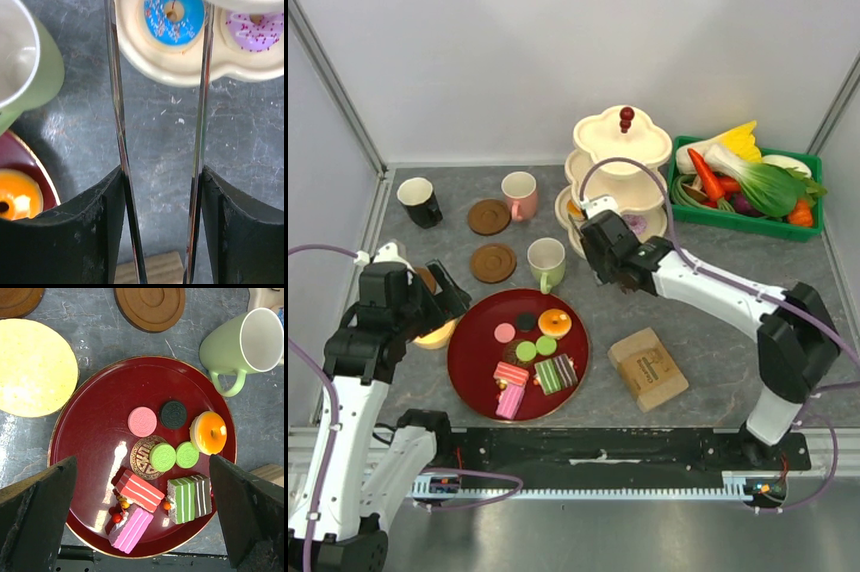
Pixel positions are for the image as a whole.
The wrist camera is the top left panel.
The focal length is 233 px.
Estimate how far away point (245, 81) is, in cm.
27.7
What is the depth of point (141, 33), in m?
0.242
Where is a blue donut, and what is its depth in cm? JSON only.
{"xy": [174, 14], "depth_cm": 22.3}
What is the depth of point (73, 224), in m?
0.062
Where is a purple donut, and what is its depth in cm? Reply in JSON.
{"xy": [255, 26], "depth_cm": 23.8}
